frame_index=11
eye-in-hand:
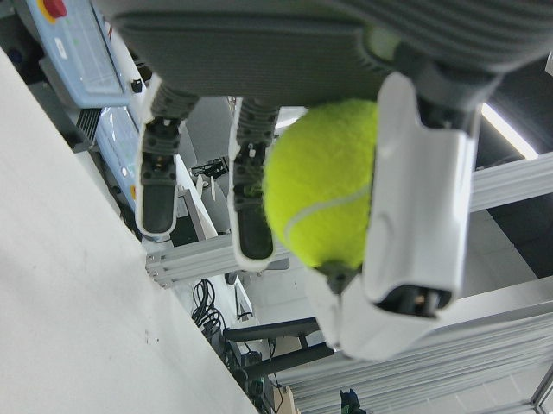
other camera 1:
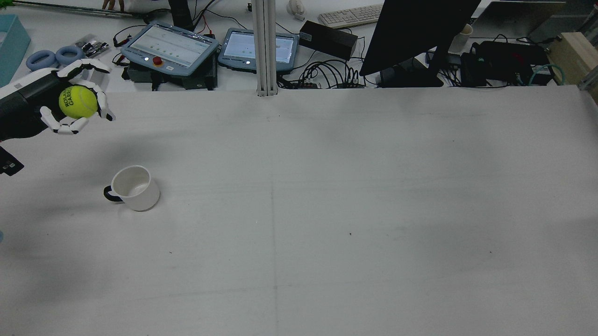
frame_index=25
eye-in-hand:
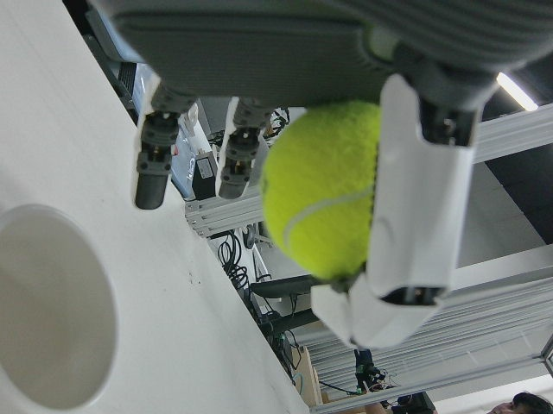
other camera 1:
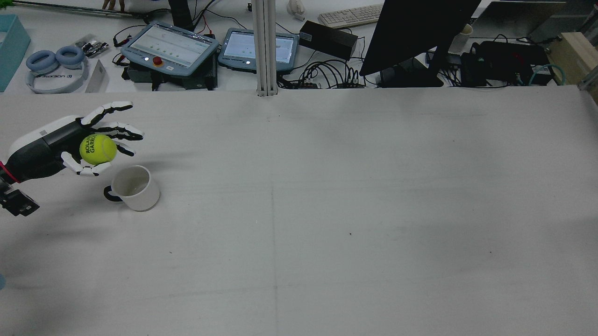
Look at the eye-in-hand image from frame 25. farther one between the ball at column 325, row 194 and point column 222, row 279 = point column 222, row 279
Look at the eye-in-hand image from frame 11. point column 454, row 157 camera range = 7.4 cm
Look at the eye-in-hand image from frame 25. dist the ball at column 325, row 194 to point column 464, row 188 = 3.7 cm
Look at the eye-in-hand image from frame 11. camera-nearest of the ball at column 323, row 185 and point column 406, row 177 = point column 406, row 177
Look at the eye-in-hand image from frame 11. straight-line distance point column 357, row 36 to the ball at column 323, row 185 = 4.0 cm
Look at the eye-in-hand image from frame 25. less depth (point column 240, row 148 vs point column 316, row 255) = point column 316, row 255
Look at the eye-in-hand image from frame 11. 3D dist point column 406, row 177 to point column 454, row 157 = 0.9 cm
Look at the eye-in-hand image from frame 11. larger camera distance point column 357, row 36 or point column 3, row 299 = point column 3, row 299
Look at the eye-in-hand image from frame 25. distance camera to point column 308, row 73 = 9.6 cm
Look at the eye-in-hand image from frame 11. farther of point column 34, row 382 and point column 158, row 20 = point column 34, row 382
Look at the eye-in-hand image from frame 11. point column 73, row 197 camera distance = 48.6 cm
